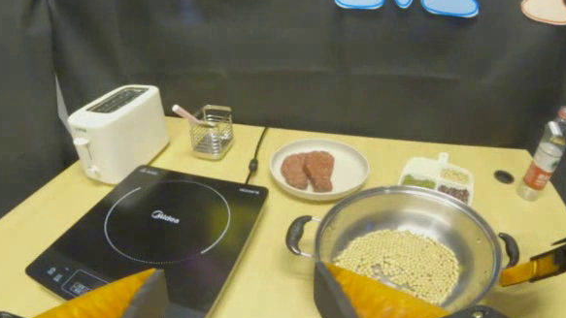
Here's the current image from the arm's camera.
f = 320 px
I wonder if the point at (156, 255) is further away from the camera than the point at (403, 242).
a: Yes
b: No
b

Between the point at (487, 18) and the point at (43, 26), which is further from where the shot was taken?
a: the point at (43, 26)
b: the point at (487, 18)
a

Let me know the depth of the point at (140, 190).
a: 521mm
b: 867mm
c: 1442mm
a

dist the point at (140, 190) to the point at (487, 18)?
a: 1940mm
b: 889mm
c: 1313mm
b

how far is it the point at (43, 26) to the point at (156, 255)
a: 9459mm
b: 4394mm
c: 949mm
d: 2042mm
c

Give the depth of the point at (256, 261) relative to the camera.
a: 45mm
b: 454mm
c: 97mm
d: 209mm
b

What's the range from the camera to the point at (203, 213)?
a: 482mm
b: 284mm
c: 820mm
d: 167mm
a

